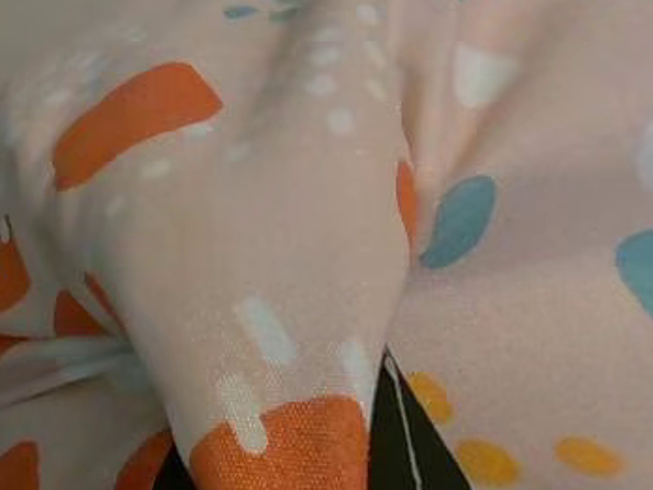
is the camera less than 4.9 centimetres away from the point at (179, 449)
no
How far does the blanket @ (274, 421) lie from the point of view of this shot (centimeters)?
about 7 centimetres
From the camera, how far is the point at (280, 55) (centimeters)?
about 12 centimetres
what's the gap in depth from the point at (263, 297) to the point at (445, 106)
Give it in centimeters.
about 6 centimetres
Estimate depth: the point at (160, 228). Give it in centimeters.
about 9 centimetres
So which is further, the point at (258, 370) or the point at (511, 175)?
the point at (511, 175)
